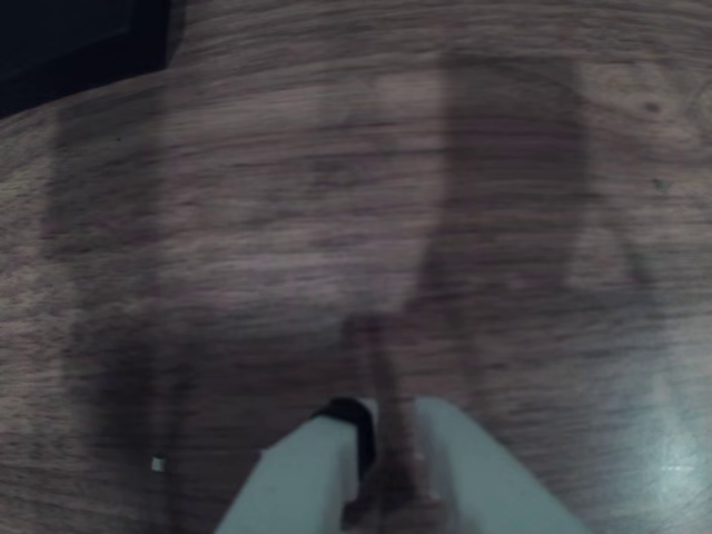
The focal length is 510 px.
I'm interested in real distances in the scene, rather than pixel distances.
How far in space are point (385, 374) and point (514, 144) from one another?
0.070 metres

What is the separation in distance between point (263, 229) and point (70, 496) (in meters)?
0.102

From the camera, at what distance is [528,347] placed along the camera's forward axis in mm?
118

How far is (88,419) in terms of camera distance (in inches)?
4.92

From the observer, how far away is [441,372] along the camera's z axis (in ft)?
0.391

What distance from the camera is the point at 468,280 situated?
123mm

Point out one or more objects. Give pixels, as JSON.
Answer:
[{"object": "box", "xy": [67, 46]}]

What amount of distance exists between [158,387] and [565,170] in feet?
0.410

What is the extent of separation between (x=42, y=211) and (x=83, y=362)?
0.173ft

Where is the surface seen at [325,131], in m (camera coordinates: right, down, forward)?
(-0.006, -0.033, 0.137)

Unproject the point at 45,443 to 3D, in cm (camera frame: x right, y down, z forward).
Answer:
(-9.3, 5.9, 12.5)

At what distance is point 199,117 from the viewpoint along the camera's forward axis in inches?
5.63

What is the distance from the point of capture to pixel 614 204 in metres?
0.124

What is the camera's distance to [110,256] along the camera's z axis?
0.136 metres

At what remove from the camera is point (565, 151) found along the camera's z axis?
0.422 ft
